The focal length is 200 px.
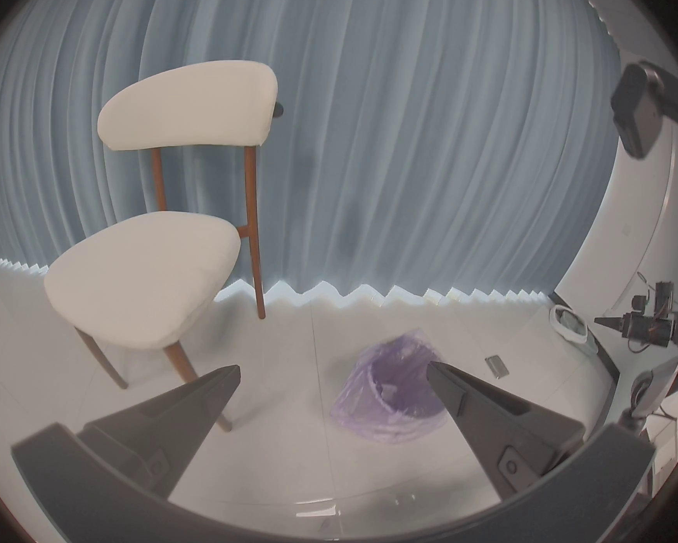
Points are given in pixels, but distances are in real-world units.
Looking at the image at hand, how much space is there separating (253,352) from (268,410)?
206 millimetres

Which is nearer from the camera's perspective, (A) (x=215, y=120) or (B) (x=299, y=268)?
(A) (x=215, y=120)

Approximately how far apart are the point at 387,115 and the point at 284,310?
2.618ft

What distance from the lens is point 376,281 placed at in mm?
958

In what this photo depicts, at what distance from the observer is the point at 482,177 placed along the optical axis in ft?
2.23

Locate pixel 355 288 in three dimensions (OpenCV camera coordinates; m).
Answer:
(0.079, 0.081, 0.975)

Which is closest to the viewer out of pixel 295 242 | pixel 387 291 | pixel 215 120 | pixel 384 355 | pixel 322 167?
pixel 215 120

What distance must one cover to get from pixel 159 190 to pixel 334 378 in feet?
2.65

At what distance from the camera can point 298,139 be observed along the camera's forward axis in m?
0.54

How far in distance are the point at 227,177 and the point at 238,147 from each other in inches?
4.06

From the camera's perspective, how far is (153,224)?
346 millimetres

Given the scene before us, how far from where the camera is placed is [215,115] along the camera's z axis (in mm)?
299

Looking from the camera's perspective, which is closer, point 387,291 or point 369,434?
point 369,434

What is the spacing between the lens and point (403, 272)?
985mm

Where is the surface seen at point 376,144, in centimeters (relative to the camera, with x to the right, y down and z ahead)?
(12.0, -39.9, 56.6)

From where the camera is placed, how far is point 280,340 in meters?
0.70

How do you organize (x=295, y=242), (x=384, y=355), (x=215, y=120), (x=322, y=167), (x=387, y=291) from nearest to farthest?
(x=215, y=120) < (x=384, y=355) < (x=322, y=167) < (x=295, y=242) < (x=387, y=291)

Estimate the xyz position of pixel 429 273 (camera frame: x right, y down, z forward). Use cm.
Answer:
(43.7, 1.0, 93.1)

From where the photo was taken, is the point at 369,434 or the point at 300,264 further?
the point at 300,264

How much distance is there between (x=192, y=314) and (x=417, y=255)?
0.90 meters

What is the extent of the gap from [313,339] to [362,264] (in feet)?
1.27

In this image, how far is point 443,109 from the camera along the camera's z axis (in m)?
0.52

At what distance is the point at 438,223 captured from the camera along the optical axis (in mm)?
795
